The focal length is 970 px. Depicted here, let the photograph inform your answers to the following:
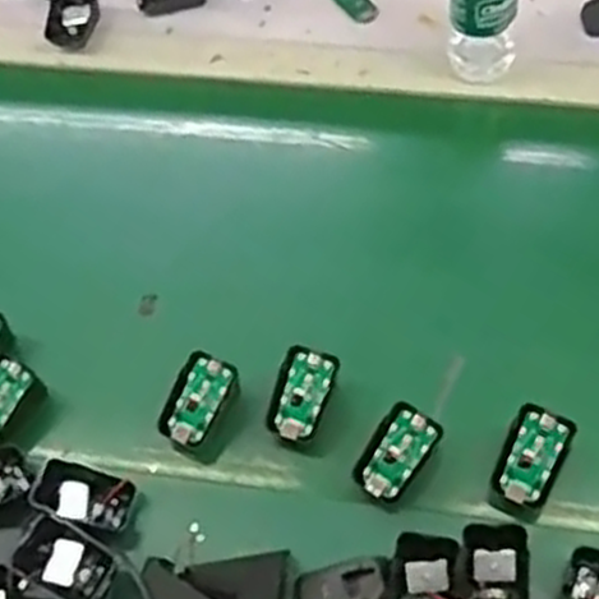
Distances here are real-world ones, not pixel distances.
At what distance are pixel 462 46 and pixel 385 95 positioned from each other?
0.087 m

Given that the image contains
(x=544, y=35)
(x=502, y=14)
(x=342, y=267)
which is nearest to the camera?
(x=502, y=14)

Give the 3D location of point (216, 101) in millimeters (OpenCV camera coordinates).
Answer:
(-81, -194, 959)

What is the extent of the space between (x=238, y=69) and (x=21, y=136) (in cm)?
22.5

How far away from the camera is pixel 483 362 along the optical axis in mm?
1066

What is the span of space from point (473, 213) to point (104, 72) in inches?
15.97

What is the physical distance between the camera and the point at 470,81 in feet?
3.013

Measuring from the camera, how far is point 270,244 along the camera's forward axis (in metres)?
1.021

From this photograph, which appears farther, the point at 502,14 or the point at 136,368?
the point at 136,368

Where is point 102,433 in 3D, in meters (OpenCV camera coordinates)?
(-0.201, 0.137, 1.017)

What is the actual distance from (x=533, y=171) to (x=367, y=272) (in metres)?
0.207

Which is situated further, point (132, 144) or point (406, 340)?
point (406, 340)

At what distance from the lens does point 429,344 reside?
1.077 m

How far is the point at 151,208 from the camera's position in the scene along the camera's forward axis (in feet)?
3.180

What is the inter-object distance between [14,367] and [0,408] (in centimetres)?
3.4

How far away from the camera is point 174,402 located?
29.58 inches

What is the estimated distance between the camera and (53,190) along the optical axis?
0.968 meters

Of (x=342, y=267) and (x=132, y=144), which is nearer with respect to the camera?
(x=132, y=144)

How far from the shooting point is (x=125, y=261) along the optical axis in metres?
0.984

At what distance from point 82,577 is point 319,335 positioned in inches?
17.62

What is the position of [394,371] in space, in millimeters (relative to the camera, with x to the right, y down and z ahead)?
(106, 80, 1086)

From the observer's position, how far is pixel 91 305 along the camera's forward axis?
98.8 cm

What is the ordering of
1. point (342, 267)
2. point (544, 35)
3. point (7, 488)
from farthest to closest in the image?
point (342, 267)
point (544, 35)
point (7, 488)
